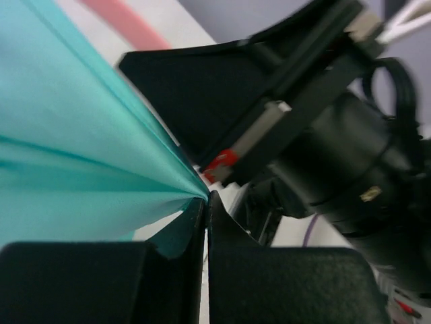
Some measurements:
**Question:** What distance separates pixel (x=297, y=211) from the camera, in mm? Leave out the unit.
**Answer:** 432

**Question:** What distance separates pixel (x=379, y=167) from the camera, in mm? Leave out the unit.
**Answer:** 113

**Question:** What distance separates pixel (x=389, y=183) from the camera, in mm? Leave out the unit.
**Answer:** 112

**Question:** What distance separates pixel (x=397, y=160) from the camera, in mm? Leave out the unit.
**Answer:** 113

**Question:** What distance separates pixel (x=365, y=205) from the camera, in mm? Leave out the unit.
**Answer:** 116

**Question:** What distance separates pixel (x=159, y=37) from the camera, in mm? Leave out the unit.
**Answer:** 149

